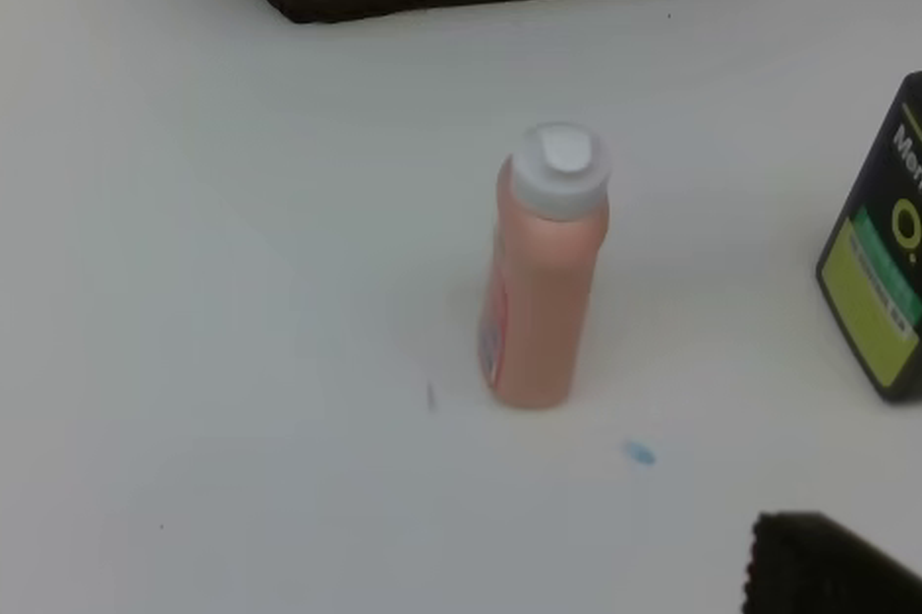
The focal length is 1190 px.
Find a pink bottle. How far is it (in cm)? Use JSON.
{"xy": [549, 187], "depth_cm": 34.2}
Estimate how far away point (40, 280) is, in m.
0.471
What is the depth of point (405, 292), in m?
0.459
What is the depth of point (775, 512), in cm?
39.2
